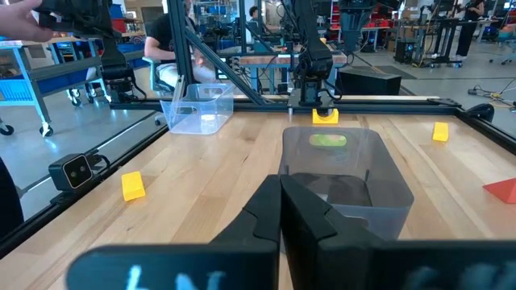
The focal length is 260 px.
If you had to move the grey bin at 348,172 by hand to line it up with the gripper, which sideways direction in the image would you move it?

Left.

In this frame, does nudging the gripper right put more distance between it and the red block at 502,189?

Nope.

